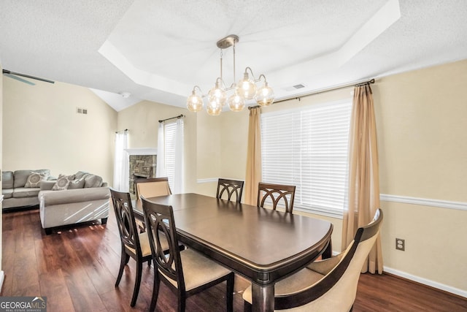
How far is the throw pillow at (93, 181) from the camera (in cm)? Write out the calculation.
Edges: (85, 181), (102, 181)
Actual size ≈ 34.6 cm
Size in the image = 102 - 85 = 17 px
Focal length ≈ 210 px
Distance from the camera = focal length * actual size / size in the image = 210 * 34.6 / 17 = 427.4 cm
